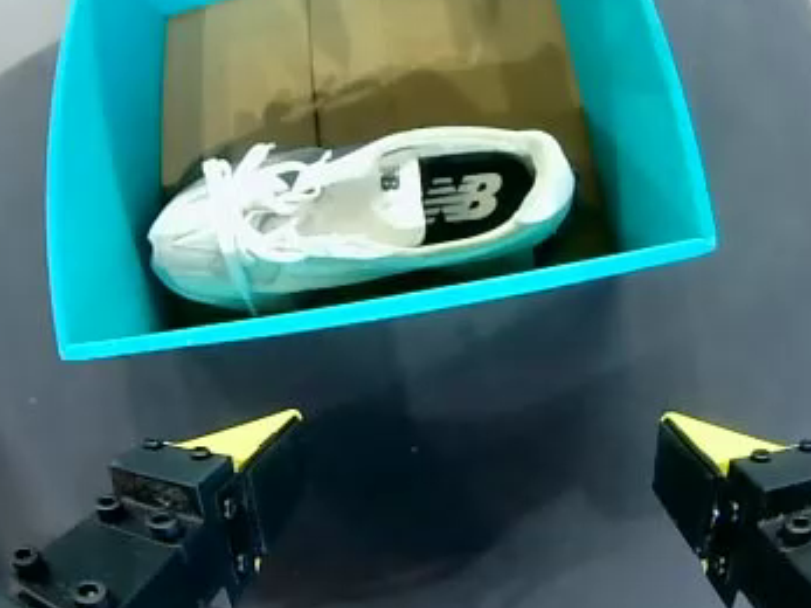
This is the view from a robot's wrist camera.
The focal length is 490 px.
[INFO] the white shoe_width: 75 millimeters
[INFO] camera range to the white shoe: 262 millimeters
